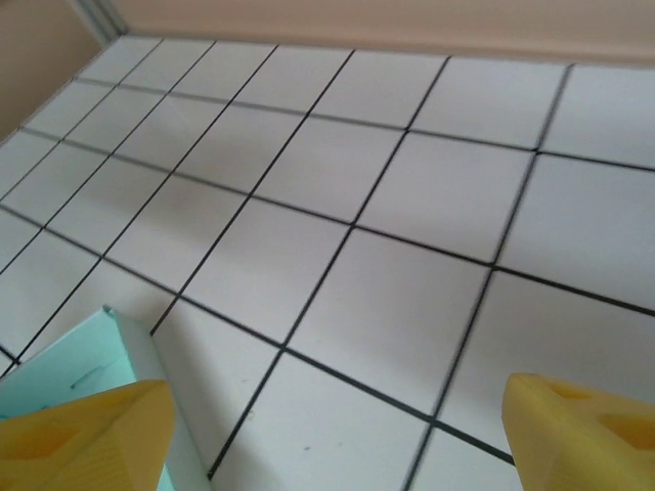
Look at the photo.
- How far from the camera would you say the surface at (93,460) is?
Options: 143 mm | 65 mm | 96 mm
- 65 mm
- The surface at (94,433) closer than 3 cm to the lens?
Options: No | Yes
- No
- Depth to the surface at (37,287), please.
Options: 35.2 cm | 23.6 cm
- 35.2 cm
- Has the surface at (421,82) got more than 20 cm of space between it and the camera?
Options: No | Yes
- Yes
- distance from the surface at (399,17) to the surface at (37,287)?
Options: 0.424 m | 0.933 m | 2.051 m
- 0.424 m
